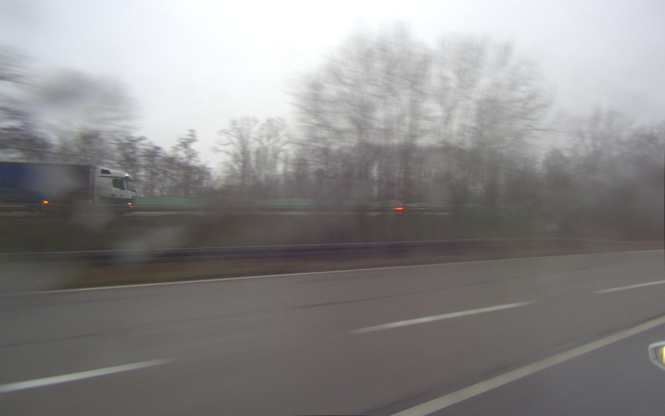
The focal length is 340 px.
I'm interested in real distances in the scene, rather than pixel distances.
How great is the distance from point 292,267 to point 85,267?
200 inches

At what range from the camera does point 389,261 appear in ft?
31.6

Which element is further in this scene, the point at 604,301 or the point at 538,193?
the point at 538,193

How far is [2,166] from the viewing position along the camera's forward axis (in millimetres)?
25432

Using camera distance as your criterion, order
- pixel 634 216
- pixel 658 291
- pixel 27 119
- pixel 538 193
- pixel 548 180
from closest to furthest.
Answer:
1. pixel 658 291
2. pixel 27 119
3. pixel 634 216
4. pixel 538 193
5. pixel 548 180

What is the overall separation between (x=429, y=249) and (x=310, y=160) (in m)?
10.5

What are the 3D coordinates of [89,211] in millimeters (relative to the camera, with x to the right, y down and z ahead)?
(-13463, 59, 18689)

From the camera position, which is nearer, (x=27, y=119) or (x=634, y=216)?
(x=27, y=119)

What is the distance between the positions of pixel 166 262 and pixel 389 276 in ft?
17.2

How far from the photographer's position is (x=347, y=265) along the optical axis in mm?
8925

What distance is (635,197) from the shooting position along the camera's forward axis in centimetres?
2424

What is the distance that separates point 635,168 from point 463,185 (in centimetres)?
1282

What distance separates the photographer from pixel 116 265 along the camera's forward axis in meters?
7.67

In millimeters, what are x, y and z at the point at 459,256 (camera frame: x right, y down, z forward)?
(3963, 1396, 10880)

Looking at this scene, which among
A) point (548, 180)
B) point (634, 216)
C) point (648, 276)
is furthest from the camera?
point (548, 180)

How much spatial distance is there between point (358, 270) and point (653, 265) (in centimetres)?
876

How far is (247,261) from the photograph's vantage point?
889 cm

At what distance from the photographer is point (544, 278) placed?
25.1ft

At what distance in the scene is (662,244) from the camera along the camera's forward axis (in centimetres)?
1640

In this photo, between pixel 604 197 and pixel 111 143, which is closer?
pixel 111 143

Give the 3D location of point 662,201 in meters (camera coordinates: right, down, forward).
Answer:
(24.96, -0.66, 26.03)

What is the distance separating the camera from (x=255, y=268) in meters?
8.03

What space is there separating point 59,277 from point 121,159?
1413cm
